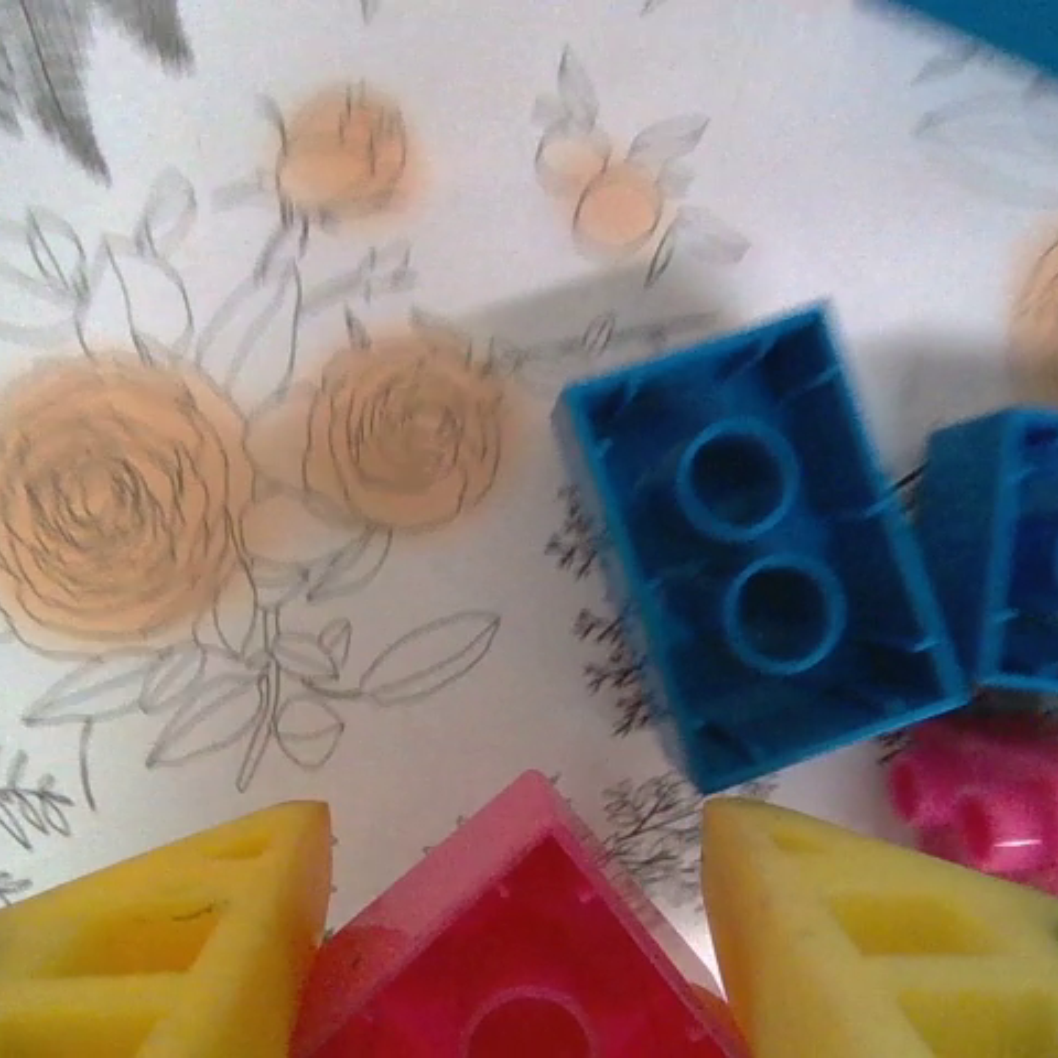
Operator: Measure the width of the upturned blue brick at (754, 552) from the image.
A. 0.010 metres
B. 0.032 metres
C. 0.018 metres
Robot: B.
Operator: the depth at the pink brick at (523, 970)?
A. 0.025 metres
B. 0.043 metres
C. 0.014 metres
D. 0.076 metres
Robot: D.
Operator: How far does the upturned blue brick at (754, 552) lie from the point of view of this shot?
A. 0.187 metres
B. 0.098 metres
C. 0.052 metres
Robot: B.
